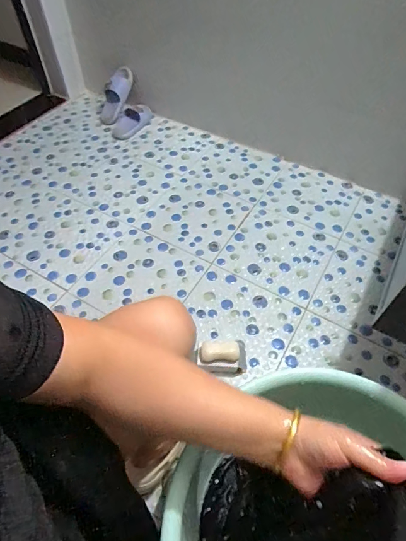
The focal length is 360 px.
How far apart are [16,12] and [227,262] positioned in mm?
1010

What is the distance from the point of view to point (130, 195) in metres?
1.26

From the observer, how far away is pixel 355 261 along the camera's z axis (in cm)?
107.6

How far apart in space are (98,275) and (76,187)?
42.3 cm

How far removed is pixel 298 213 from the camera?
119.3 centimetres

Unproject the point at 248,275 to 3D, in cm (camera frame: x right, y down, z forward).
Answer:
(13.2, 1.5, 103.4)

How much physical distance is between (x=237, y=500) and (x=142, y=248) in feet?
2.60

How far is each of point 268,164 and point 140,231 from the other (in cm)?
57.1

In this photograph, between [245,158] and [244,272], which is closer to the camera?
[244,272]

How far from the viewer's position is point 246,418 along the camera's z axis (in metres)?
0.33

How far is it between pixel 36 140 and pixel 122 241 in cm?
62.3

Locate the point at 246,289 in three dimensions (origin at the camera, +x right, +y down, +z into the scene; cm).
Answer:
(12.2, 5.4, 100.1)

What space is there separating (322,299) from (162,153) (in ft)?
2.80

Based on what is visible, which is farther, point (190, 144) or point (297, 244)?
point (190, 144)

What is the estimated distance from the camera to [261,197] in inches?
48.71

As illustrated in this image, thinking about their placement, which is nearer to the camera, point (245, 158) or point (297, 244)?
point (297, 244)

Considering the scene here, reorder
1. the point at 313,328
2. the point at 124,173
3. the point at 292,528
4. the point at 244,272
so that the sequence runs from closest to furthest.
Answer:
the point at 292,528 < the point at 313,328 < the point at 244,272 < the point at 124,173

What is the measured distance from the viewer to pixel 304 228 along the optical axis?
1.15 metres

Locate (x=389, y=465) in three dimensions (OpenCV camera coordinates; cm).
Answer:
(14.9, 15.5, 28.6)

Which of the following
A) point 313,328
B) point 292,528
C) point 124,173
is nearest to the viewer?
point 292,528

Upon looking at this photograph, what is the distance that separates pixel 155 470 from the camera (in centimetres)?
66.3

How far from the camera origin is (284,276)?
1036mm

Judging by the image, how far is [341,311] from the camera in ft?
3.19
